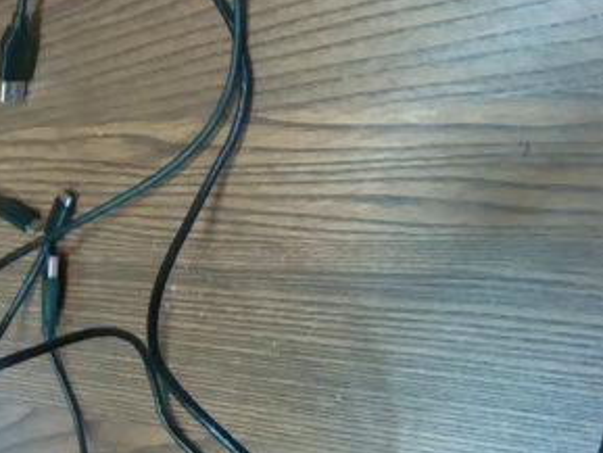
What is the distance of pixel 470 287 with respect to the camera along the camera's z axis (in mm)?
286

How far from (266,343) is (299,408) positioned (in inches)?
1.37

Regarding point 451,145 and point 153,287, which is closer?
point 451,145

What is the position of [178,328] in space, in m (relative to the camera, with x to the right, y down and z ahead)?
(-0.064, 0.052, 0.349)

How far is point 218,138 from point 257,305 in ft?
0.270

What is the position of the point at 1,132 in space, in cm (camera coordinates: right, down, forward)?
(-16.9, -5.3, 37.1)

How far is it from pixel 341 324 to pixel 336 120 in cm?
9.3

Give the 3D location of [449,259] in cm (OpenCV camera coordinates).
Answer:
(6.2, 1.4, 28.7)

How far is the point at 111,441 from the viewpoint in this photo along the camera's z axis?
1.257 ft

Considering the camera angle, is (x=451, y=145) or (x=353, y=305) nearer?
(x=451, y=145)

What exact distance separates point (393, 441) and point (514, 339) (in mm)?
75

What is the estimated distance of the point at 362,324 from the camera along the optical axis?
309 millimetres

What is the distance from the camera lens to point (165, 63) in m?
0.321

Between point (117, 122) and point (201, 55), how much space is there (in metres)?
0.059

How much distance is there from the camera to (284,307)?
322 mm

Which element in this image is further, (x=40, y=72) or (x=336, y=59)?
(x=40, y=72)

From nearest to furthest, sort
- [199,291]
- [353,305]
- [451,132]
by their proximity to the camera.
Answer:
[451,132], [353,305], [199,291]

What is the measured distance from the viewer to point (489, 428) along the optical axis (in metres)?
0.296

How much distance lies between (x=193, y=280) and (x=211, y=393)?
6.0 cm

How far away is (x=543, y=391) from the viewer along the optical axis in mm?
283

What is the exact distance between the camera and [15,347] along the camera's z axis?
0.399 m

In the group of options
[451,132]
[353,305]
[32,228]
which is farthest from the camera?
[32,228]

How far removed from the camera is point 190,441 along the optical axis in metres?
0.360
